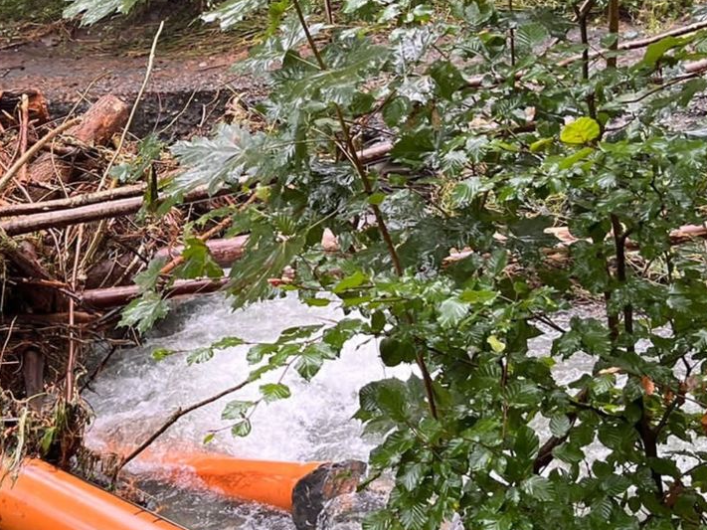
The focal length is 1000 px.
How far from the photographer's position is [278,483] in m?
4.35

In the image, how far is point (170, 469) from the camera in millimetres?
4591

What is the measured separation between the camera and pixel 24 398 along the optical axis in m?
4.34

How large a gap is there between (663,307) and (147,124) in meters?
8.21

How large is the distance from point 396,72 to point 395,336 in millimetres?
492

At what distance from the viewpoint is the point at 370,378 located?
5.74m

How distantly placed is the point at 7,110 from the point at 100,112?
0.68 m

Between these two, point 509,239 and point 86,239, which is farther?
point 86,239

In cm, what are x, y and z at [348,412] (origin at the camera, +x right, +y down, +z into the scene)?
(-4, 77, 531)

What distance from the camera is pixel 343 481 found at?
4168 millimetres

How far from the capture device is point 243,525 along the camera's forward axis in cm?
423

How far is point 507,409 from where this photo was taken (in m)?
1.85

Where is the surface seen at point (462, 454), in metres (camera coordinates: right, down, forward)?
(0.19, 0.34, 1.83)

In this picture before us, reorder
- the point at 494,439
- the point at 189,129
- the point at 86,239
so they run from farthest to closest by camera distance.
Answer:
the point at 189,129
the point at 86,239
the point at 494,439

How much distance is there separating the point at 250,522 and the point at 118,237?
90.6 inches

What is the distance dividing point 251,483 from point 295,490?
0.28 metres

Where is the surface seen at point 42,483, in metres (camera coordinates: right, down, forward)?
(-0.98, 0.70, 3.05)

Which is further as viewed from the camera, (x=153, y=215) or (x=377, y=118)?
(x=377, y=118)

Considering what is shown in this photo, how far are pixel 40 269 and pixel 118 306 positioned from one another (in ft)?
1.46

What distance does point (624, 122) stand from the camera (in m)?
2.07

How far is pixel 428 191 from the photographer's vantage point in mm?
2052

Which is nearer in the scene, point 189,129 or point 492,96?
point 492,96

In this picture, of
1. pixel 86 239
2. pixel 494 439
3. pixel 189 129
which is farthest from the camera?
pixel 189 129
